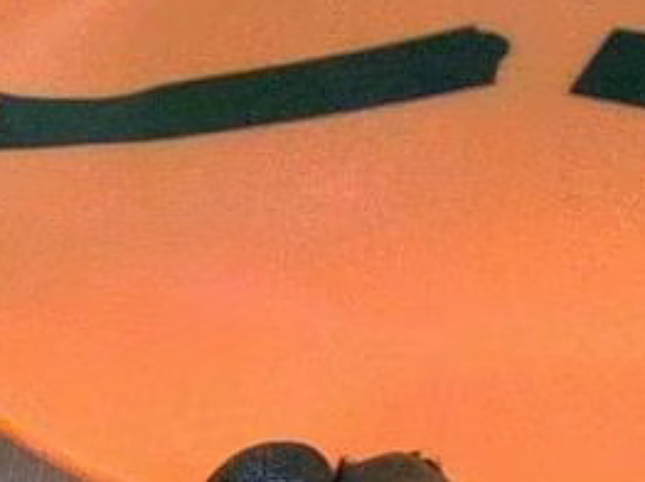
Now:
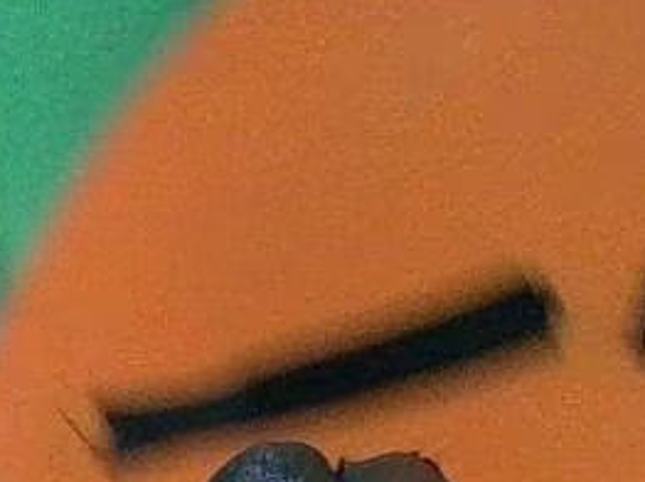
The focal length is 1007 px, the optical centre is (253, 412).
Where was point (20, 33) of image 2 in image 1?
out of view
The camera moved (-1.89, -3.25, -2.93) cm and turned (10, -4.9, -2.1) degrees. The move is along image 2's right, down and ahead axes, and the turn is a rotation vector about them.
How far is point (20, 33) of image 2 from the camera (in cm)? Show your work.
In image 1: out of view, so can't triangulate
Depth by eye ≈ 29.2 cm
